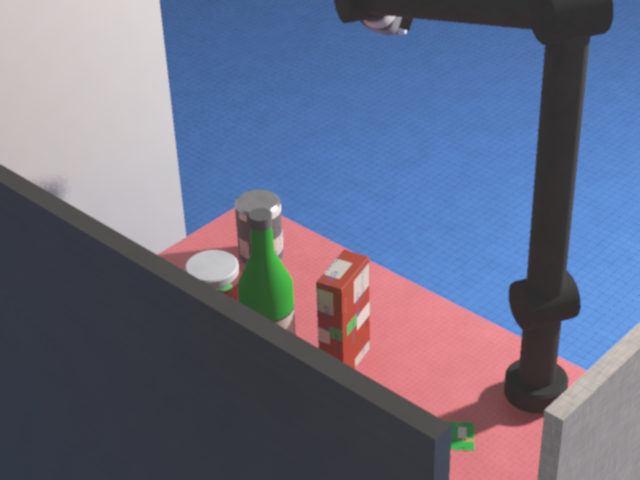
Input: How far from the camera would you say the box at (344, 308) is?
Options: 172cm | 289cm | 102cm
Output: 172cm
Input: Depth reading at the point at (577, 352)?
Options: 297cm | 442cm
Output: 297cm
Input: Now determine: the point at (269, 228) or the point at (353, 178), which is farther from the camera?
Options: the point at (269, 228) | the point at (353, 178)
Output: the point at (353, 178)
Input: Is the point at (550, 162) at less than 280cm from the camera?
Options: No | Yes
Output: Yes
Input: Along the viewing direction, how far away is the point at (353, 313)?
Options: 104cm | 176cm | 61cm
Output: 176cm
